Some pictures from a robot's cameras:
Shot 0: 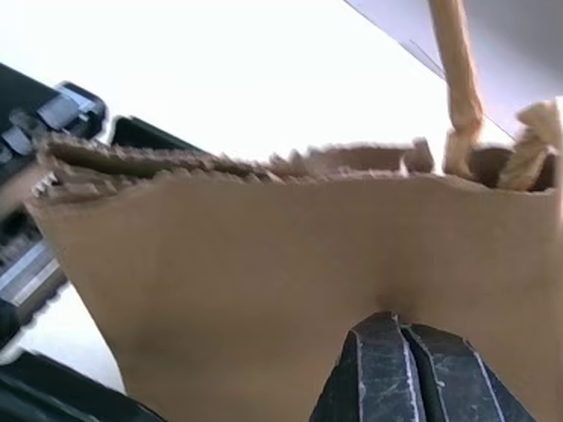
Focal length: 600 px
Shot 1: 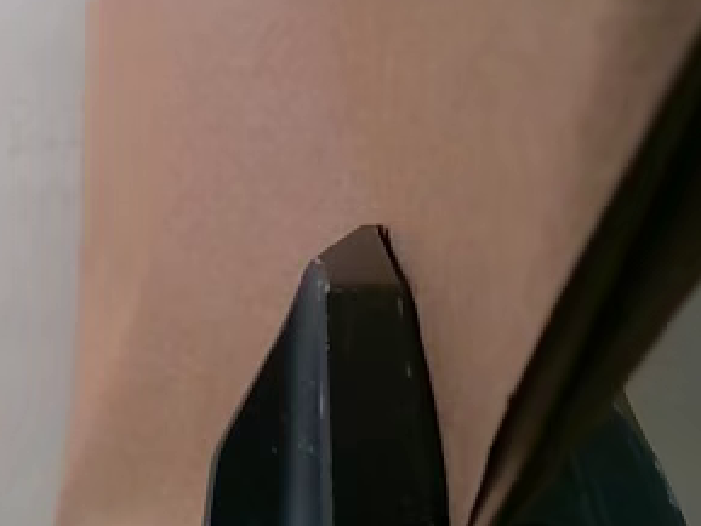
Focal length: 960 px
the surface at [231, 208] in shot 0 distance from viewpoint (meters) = 0.10
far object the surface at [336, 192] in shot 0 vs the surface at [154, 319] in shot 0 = surface at [154, 319] in shot 0
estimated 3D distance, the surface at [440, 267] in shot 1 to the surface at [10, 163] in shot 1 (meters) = 0.20
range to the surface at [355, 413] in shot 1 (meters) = 0.07
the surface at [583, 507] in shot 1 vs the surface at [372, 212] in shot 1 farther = surface at [372, 212] in shot 1
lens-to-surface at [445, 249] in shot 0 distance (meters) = 0.09
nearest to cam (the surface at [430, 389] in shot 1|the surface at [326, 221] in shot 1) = surface at [430, 389] in shot 1
